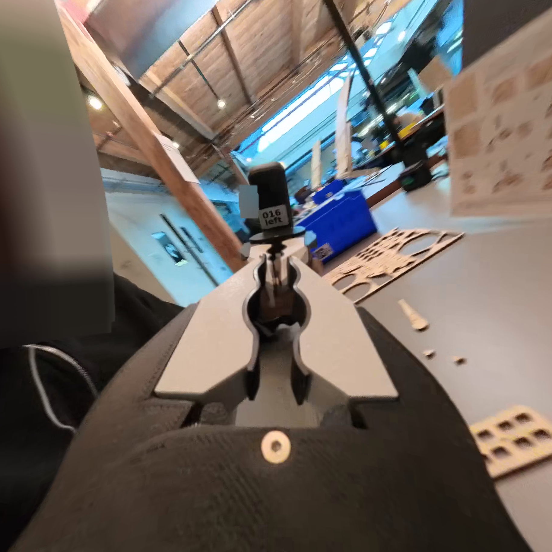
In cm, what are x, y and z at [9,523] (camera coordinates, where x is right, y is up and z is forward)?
(-18.5, -17.3, 16.8)

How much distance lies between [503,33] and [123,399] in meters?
0.481

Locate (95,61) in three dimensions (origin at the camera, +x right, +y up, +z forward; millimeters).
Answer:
(-1280, 1528, 1760)

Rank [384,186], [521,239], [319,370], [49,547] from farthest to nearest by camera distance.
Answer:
1. [384,186]
2. [521,239]
3. [319,370]
4. [49,547]

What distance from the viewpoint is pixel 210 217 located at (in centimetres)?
206.7

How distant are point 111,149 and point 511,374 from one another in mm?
5045

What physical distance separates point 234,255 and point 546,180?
1995 millimetres

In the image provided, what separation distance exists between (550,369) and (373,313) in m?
0.162

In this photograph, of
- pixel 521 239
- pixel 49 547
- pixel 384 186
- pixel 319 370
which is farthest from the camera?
pixel 384 186

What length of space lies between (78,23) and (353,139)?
14.649ft

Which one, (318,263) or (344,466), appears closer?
(344,466)

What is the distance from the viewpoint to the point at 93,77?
1.793 metres

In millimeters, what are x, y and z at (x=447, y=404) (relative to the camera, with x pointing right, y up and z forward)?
(44, -33, 61)

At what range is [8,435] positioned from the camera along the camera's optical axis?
0.196 metres

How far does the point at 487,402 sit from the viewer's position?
0.145 m

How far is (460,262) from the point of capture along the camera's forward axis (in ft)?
0.911

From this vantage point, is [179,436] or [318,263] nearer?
[179,436]

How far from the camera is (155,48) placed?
86.96 inches

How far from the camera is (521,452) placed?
11.7 cm

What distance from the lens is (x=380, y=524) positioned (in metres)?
0.040

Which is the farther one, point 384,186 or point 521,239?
point 384,186

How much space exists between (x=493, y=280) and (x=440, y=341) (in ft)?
0.278

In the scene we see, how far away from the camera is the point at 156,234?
4.775 metres
